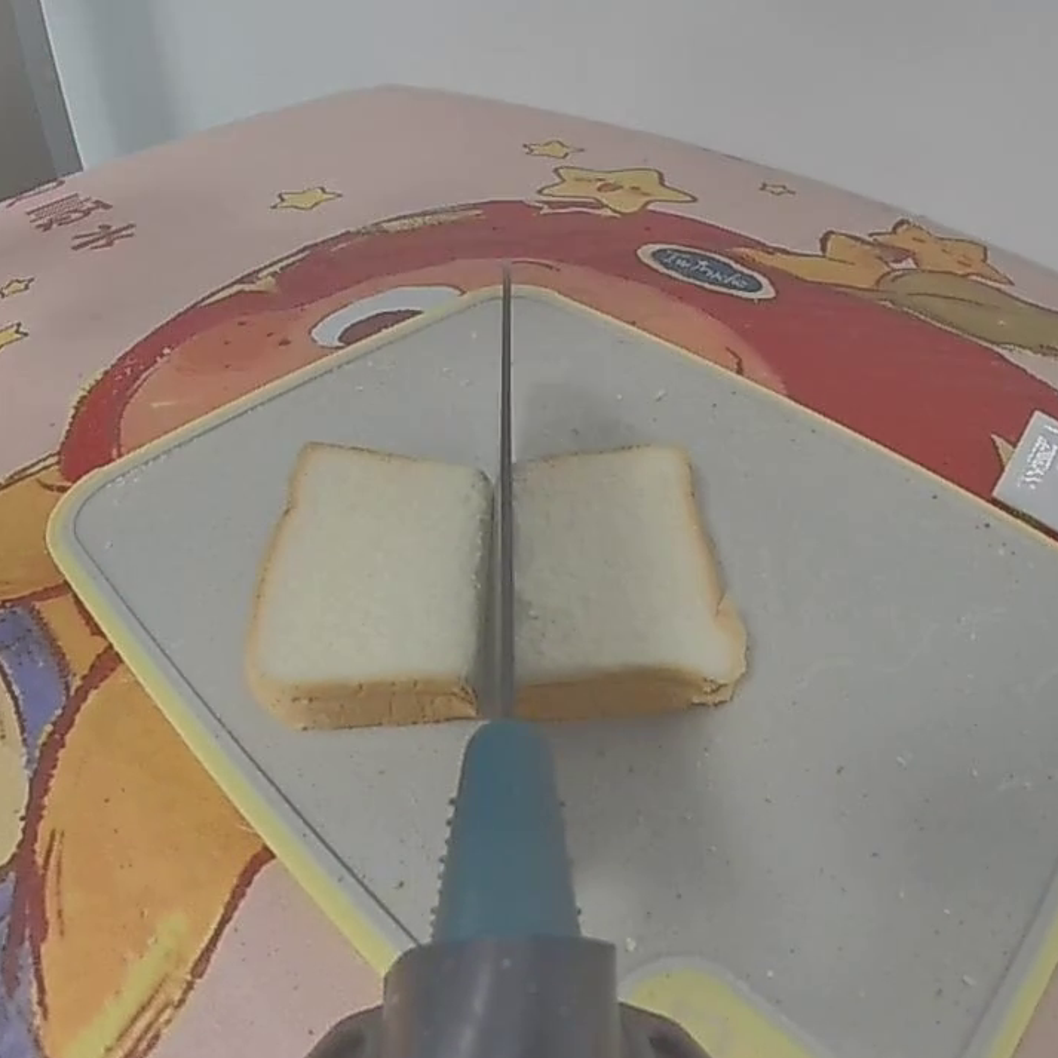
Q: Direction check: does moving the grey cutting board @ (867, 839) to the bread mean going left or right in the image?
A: Left
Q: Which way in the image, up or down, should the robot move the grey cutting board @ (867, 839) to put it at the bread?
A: Up
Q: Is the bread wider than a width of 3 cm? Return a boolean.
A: True
